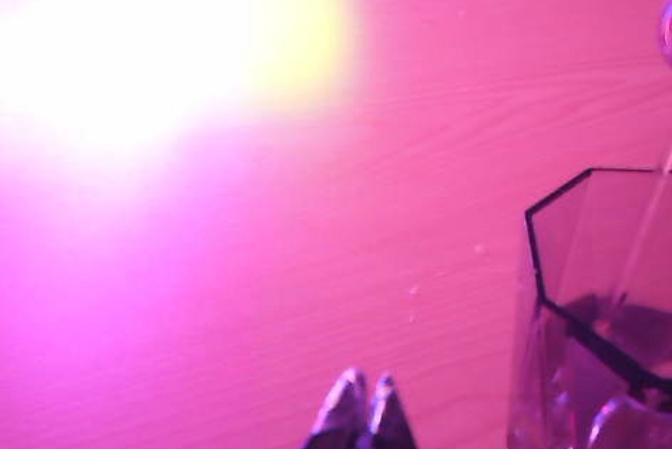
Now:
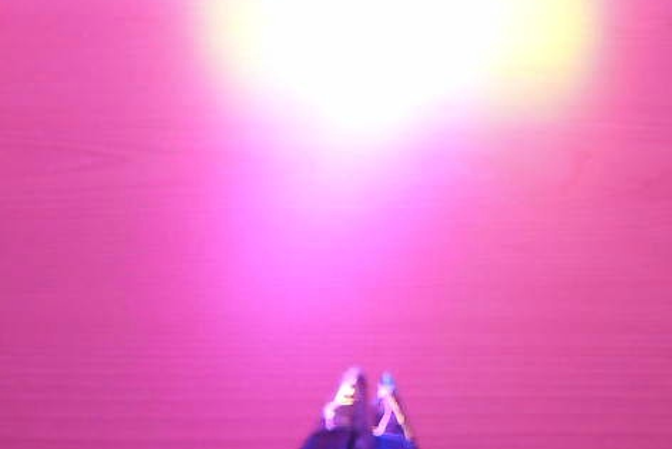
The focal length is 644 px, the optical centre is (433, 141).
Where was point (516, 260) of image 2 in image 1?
[190, 274]
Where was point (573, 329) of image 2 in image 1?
[244, 328]
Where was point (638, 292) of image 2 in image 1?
[311, 275]
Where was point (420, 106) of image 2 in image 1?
[92, 134]
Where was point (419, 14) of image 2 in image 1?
[96, 35]
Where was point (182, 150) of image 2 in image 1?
out of view
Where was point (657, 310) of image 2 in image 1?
[327, 287]
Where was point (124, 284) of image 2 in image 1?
out of view
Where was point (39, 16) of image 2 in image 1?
out of view
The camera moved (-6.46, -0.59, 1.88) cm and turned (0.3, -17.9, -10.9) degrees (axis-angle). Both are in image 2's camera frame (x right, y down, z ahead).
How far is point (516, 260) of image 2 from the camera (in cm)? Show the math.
Same point in image 1: (190, 274)
Lens distortion: small
Without the rotation = (190, 274) rotated by (-0.3, 17.9, 10.9) degrees = (381, 242)
Parallax in x = 381 − 516 = -135 px
Pixels from centre = 381 − 433 = -52 px
Depth = (focal length × move right − pixels from centre × move ahead) / parallax = (644 × (-6.46) − (-52) × 1.88) / (-135) = (-4160.24 − (-97.76)) / (-135) = -4062.48 / (-135) = 30.1 cm
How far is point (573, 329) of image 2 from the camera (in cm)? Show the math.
Same point in image 1: (244, 328)
Lens distortion: small
Without the rotation = (244, 328) rotated by (-0.3, 17.9, 10.9) degrees = (419, 304)
Parallax in x = 419 − 573 = -154 px
Pixels from centre = 419 − 433 = -14 px
Depth = (focal length × move right − pixels from centre × move ahead) / parallax = (644 × (-6.46) − (-14) × 1.88) / (-154) = (-4160.24 − (-26.32)) / (-154) = -4133.92 / (-154) = 26.8 cm
